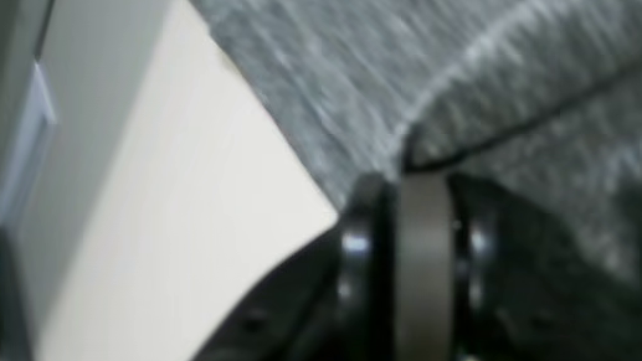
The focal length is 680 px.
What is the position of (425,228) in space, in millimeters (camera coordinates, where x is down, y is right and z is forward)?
(7, 15, 96)

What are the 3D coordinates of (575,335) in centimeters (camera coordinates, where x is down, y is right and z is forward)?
(2.0, 3.2, 8.1)

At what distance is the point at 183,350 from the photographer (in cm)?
31.6

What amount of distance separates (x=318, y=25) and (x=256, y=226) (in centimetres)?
8.1

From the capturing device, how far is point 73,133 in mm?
466

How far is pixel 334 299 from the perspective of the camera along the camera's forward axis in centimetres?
9.6

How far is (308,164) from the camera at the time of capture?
9.74 inches

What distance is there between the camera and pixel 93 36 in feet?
1.483

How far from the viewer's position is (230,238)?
292mm

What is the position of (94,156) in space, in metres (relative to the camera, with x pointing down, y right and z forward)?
(-0.012, -0.133, 0.434)

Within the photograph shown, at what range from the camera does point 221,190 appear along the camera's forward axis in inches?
11.92

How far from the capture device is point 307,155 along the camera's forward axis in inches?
9.82

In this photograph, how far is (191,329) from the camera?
1.021 feet
